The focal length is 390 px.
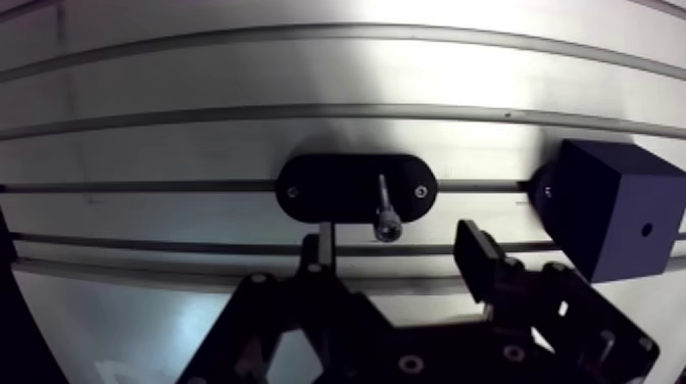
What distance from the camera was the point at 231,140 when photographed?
0.25 m

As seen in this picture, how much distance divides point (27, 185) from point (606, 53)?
48.2cm

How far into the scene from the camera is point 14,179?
26.6cm

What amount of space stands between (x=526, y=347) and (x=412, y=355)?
0.03 metres

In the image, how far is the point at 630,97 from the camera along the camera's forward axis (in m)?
0.22

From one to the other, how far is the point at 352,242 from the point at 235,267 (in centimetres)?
9.1

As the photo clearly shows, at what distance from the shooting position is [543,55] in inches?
8.49

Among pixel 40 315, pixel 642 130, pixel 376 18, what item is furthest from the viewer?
pixel 40 315

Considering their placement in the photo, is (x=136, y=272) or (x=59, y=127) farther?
(x=136, y=272)

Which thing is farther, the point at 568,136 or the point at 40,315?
the point at 40,315

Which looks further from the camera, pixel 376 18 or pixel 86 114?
pixel 86 114

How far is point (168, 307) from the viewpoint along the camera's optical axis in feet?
0.96

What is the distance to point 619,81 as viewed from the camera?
0.709 ft

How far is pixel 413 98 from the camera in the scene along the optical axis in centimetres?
23.2

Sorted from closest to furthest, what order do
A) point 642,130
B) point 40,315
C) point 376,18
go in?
point 376,18 → point 642,130 → point 40,315

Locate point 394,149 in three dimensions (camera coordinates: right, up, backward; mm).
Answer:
(42, 30, -247)

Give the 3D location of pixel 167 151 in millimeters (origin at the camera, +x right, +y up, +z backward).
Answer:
(-110, 31, -252)

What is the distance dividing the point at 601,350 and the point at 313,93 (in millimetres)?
203

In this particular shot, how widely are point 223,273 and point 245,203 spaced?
0.06 meters

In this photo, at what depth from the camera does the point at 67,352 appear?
12.96 inches

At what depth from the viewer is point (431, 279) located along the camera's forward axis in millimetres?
285

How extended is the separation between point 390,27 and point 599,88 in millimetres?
156

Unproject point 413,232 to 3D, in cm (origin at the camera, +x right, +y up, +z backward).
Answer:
(6.0, -2.5, -26.9)
